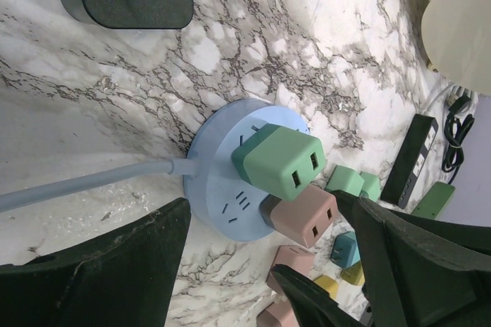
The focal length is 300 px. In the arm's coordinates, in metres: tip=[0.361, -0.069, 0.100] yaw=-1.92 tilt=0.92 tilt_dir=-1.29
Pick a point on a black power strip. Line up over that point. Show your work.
Black power strip: pixel (402, 180)
Spot straight below the gripper: (207, 173)
Error right in the picture ~ 0.350 m
Error up in the picture ~ -0.124 m
Picture right, in the arm's axes = (cos(yaw), sin(yaw)) = (cos(-1.92), sin(-1.92)) = (-0.342, -0.940)
Picture up, in the arm's axes = (-sin(yaw), cos(yaw)) = (0.940, -0.342)
Move = error right * picture right + error up * picture up = 0.350 * (-0.342, -0.940) + (-0.124) * (0.940, -0.342) = (-0.236, -0.287) m
Goal = tip + move = (0.361, -0.069) + (-0.236, -0.287) = (0.125, -0.356) m
Length of the move = sqrt((-0.236)**2 + (-0.287)**2) = 0.372 m
Lined up before moving (within 0.02 m)? 0.372 >= 0.02, so no
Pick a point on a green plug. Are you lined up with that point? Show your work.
Green plug: pixel (279, 158)
Spot straight below the gripper: (207, 173)
Error right in the picture ~ 0.026 m
Error up in the picture ~ 0.013 m
Picture right, in the arm's axes = (cos(yaw), sin(yaw)) = (cos(-1.92), sin(-1.92)) = (-0.342, -0.940)
Picture up, in the arm's axes = (-sin(yaw), cos(yaw)) = (0.940, -0.342)
Move = error right * picture right + error up * picture up = 0.026 * (-0.342, -0.940) + 0.013 * (0.940, -0.342) = (0.003, -0.029) m
Goal = tip + move = (0.361, -0.069) + (0.003, -0.029) = (0.364, -0.098) m
Length of the move = sqrt(0.003**2 + (-0.029)**2) = 0.029 m
Lined up (within 0.02 m)? 0.029 >= 0.02, so no
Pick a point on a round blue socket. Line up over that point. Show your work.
Round blue socket: pixel (225, 199)
Spot straight below the gripper: (207, 173)
Error right in the picture ~ 0.011 m
Error up in the picture ~ -0.022 m
Picture right, in the arm's axes = (cos(yaw), sin(yaw)) = (cos(-1.92), sin(-1.92)) = (-0.342, -0.940)
Picture up, in the arm's axes = (-sin(yaw), cos(yaw)) = (0.940, -0.342)
Move = error right * picture right + error up * picture up = 0.011 * (-0.342, -0.940) + (-0.022) * (0.940, -0.342) = (-0.024, -0.003) m
Goal = tip + move = (0.361, -0.069) + (-0.024, -0.003) = (0.337, -0.072) m
Length of the move = sqrt((-0.024)**2 + (-0.003)**2) = 0.024 m
Lined up before moving (within 0.02 m)? 0.024 >= 0.02, so no
